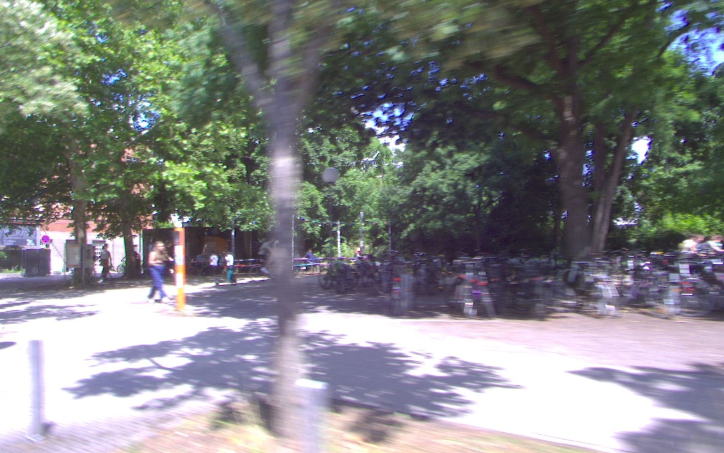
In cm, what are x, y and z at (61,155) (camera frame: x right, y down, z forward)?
(-1112, -252, 1789)

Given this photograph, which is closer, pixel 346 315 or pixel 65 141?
pixel 346 315

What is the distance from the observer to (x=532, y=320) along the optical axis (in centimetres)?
856

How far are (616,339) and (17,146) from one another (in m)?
19.6

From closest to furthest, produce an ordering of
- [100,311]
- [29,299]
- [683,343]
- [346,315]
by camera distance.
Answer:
[683,343]
[346,315]
[100,311]
[29,299]

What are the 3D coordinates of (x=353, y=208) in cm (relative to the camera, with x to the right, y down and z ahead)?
(-54, -107, 3042)

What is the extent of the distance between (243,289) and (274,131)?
43.8 feet

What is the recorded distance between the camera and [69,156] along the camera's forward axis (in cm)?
1838

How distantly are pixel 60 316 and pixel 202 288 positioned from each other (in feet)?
20.8

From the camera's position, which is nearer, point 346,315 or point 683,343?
point 683,343

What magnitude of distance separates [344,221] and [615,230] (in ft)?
58.0

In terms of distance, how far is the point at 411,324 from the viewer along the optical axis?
838 centimetres

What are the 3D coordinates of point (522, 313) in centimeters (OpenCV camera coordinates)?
(322, 168, 928)

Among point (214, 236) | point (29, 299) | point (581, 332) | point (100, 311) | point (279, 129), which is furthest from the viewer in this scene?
point (214, 236)

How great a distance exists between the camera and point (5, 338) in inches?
307

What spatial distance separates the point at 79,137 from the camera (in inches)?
605

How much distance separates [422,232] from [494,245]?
5168 mm

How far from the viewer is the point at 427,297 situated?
12.9 m

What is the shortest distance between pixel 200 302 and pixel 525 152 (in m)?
15.3

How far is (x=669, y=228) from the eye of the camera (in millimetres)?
30788

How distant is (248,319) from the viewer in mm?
9206

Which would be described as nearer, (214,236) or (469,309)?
(469,309)

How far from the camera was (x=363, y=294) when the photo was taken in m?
13.8
